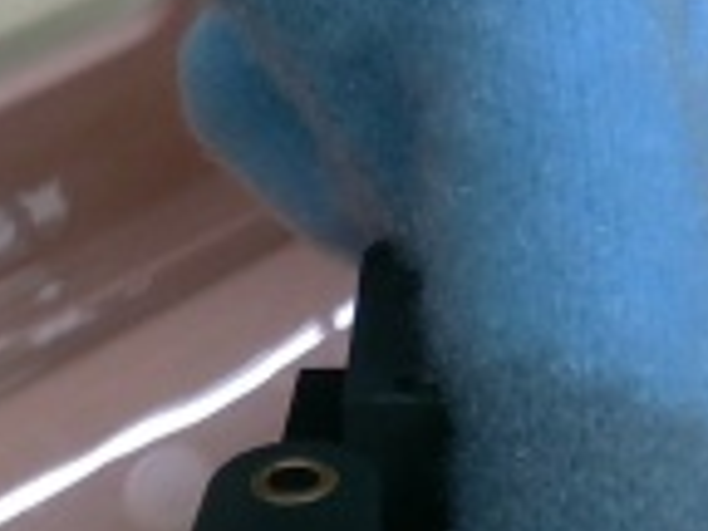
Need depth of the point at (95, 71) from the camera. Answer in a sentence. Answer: From where the picture was taken, the point at (95, 71) is about 17.7 cm away.
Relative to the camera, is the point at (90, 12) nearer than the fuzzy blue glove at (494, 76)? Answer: no
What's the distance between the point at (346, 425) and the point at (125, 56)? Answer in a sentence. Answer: The Euclidean distance from the point at (346, 425) to the point at (125, 56) measures 11.4 cm.
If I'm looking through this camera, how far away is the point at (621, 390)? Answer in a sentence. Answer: Relative to the camera, the point at (621, 390) sits at a depth of 7.6 cm.
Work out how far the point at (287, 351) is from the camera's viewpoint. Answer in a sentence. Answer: Looking through the camera, the point at (287, 351) is about 21.0 cm away.
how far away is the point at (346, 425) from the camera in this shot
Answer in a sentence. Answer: In camera coordinates, the point at (346, 425) has a depth of 8.1 cm.
